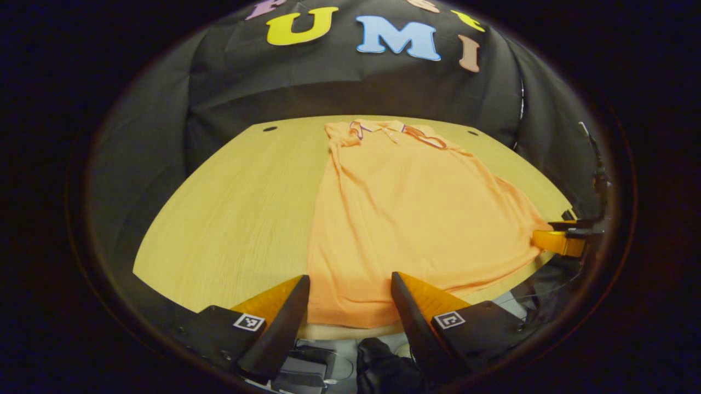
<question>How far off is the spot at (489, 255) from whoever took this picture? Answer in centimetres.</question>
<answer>16.1 centimetres.</answer>
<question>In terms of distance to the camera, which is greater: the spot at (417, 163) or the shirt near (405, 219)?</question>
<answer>The farther one is the spot at (417, 163).</answer>
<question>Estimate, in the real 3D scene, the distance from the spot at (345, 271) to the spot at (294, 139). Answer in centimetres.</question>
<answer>Straight line: 44.1 centimetres.</answer>
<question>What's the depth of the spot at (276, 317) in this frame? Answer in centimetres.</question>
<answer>Approximately 7.2 centimetres.</answer>
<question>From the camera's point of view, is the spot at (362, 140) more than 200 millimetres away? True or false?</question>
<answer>True</answer>
